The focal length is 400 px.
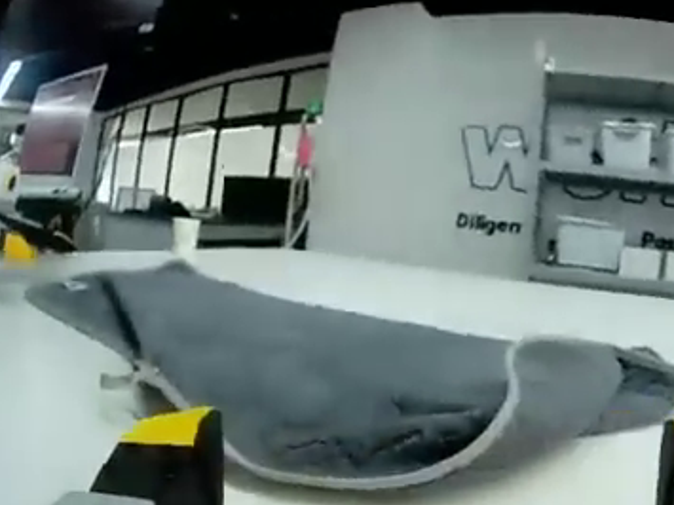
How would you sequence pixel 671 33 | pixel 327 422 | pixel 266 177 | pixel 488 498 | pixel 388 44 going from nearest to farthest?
1. pixel 488 498
2. pixel 327 422
3. pixel 671 33
4. pixel 388 44
5. pixel 266 177

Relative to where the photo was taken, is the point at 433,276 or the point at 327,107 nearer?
the point at 433,276

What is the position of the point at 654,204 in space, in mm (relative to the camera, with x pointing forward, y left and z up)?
(1977, -2008, 306)

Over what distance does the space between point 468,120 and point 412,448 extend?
111.29 inches

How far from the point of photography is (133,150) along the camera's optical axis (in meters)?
5.764

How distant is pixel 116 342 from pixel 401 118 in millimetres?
2849

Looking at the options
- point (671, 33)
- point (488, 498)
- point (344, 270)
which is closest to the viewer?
point (488, 498)

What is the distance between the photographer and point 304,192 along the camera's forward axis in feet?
10.074

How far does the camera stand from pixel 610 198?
2142 mm

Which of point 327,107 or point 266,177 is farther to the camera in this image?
point 266,177

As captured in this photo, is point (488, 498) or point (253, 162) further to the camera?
point (253, 162)

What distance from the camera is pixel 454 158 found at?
2.712 m

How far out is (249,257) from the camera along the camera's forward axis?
3.435 feet

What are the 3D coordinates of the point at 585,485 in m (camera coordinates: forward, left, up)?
(0.150, -0.118, -0.123)

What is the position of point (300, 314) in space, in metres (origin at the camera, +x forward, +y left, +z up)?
(0.460, 0.043, -0.071)

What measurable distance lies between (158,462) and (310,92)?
14.055ft

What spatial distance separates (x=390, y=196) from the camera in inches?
115.81

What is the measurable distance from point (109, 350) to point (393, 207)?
107.79 inches

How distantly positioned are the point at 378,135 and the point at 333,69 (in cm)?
73.8

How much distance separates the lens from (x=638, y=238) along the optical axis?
2.053 meters

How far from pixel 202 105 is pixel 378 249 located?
3.446 meters

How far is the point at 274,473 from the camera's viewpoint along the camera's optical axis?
0.514 feet

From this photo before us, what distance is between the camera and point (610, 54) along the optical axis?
81.54 inches
